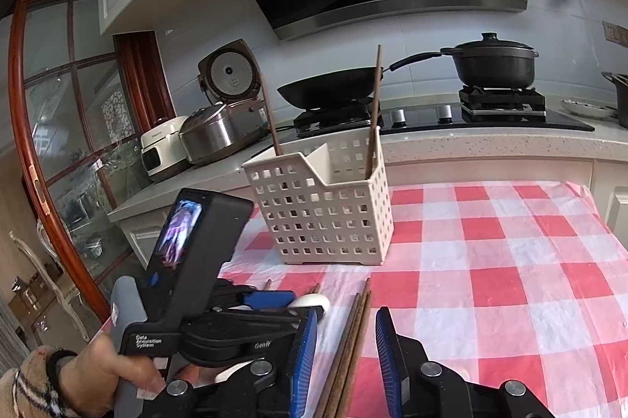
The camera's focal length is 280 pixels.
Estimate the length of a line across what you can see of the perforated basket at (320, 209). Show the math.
Physical span: about 16.2 cm
Edge pixels: (309, 138), (329, 262)
Apparent span = sqrt((329 - 309)^2 + (262 - 138)^2) = 126 px
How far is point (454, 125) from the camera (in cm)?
47.9
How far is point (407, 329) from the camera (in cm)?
23.9
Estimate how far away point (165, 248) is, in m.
0.16
